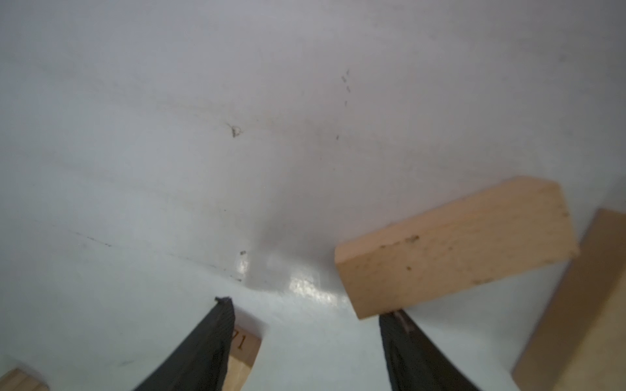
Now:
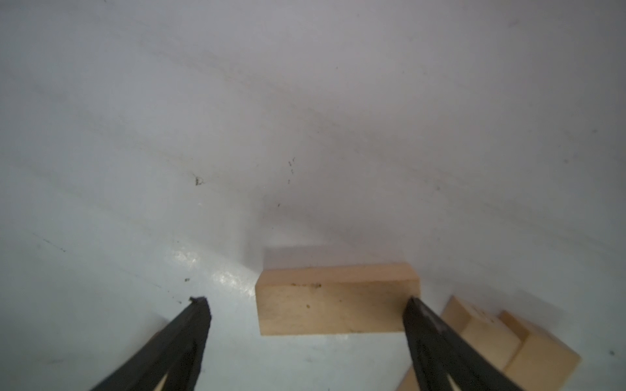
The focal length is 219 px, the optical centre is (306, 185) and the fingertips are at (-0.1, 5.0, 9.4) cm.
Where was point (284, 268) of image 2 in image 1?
[361, 235]
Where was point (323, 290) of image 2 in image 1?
[423, 241]
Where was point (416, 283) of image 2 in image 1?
[555, 191]
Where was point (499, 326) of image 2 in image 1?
out of view
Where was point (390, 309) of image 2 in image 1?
[525, 238]
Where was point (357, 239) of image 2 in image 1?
[450, 162]
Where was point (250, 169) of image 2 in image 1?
[295, 100]
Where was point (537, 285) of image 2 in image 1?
out of view
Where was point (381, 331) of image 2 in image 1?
[520, 270]
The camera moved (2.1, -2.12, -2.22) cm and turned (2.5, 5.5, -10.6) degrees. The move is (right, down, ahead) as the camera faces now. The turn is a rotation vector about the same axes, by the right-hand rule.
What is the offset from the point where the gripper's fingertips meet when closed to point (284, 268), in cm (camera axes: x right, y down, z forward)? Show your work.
Match in image 1: (361, 235)
Lens distortion: small
With the camera's turn undone = (361, 235) rotated by (-2.5, -5.5, 10.6) degrees = (329, 251)
Disparity in x = 329 − 284 = 45 px
Pixels from centre = 329 − 306 = 23 px
Depth = (focal length × move right − pixels from centre × move ahead) ÷ disparity = (219 × 2.1 − 23 × (-2.22)) ÷ 45 = (459.9 − (-51.06)) ÷ 45 = 510.96 ÷ 45 = 11.4 cm
Right of the camera ≈ -1.1 cm
Down from the camera ≈ 4.1 cm
From the fingertips = (right, down, depth) − fingertips = (-1.1, 4.1, 11.4) − (-0.1, 5.0, 9.4) = (-1.0, -0.9, 2.0) cm
Between the fingers? no
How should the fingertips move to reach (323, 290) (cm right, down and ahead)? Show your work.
Match in image 1: (423, 241)
Lens distortion: small
With the camera's turn undone = (423, 241) rotated by (-2.5, -5.5, 10.6) degrees = (386, 267)
Disparity in x = 386 − 323 = 63 px
Pixels from centre = 386 − 306 = 80 px
Depth = (focal length × move right − pixels from centre × move ahead) ÷ disparity = (219 × 2.1 − 80 × (-2.22)) ÷ 63 = (459.9 − (-177.6)) ÷ 63 = 637.5 ÷ 63 = 10.1 cm
Right of the camera ≈ 0.8 cm
Down from the camera ≈ 4.5 cm
From the fingertips = (right, down, depth) − fingertips = (0.8, 4.5, 10.1) − (-0.1, 5.0, 9.4) = (0.9, -0.5, 0.7) cm
Between the fingers? maybe
